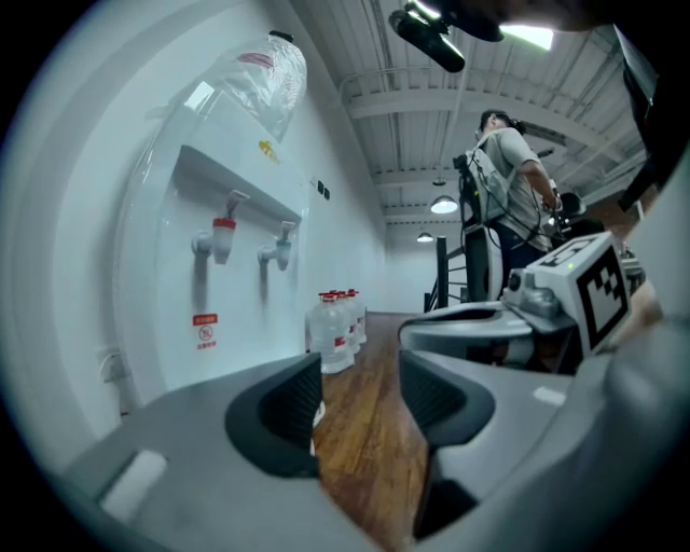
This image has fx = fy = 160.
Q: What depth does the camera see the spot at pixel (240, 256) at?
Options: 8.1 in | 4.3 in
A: 8.1 in
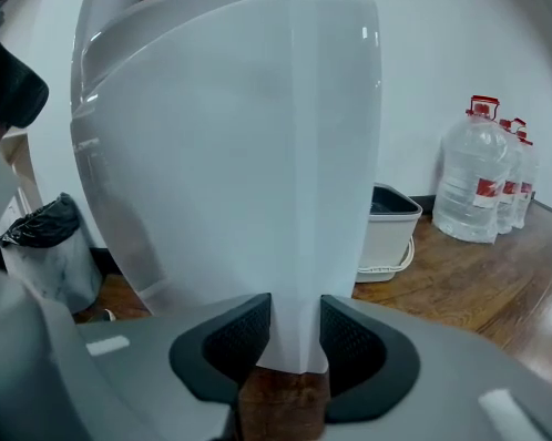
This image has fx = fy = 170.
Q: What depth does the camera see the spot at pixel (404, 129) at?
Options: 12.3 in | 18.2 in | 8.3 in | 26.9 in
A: 18.2 in
